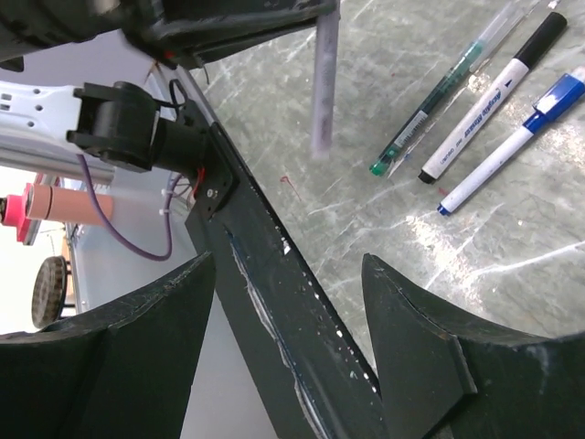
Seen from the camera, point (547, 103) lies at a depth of 20.3 cm.
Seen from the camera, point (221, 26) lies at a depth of 16.4 cm.
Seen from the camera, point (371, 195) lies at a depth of 29.2 cm.
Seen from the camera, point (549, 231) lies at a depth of 20.4 cm.
